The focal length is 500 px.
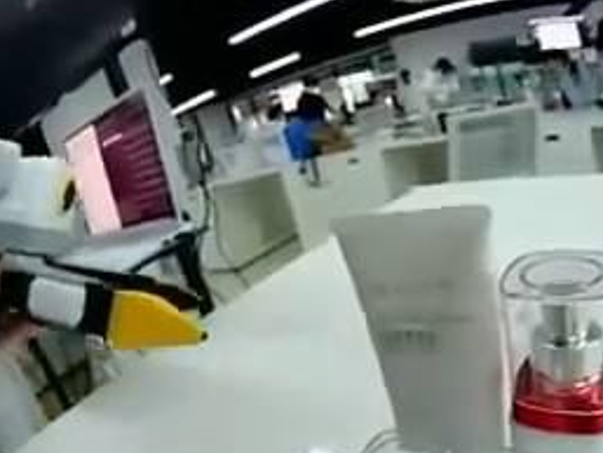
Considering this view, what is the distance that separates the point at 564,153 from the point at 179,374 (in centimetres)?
218.0

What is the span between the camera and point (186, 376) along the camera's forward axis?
55.2 cm

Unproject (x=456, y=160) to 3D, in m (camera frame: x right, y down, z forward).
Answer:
(0.576, -0.271, 1.815)

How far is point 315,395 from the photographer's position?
16.71 inches

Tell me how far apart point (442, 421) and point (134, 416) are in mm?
415

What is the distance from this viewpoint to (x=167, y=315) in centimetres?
24.8

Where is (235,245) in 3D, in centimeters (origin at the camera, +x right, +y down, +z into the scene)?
(-51.3, 14.2, 389.6)

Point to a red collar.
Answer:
(564, 426)

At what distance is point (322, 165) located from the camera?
2.97 m

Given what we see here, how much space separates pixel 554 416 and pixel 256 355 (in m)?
0.45

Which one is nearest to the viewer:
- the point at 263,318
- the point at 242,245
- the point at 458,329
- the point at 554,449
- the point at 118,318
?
the point at 554,449

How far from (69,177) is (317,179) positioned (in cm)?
273.4

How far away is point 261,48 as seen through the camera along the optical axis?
523.1 cm

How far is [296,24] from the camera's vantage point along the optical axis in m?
5.24

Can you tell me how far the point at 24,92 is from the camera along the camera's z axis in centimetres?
81.6

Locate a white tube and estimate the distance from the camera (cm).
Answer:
[425, 341], 17.0 cm

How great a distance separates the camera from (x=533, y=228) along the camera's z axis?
72.1cm

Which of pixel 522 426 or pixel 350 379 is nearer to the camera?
pixel 522 426

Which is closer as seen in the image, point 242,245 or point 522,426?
point 522,426
